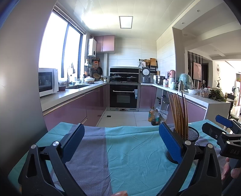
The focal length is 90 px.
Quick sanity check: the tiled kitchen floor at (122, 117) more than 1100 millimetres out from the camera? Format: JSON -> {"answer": true}
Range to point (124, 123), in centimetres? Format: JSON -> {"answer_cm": 190.0}
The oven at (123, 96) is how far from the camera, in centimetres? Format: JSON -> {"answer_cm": 254.2}
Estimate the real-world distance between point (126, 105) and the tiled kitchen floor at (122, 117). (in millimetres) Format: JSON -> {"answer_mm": 512}
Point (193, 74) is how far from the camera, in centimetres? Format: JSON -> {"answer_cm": 279.2}
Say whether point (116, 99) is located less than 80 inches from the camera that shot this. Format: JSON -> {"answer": false}
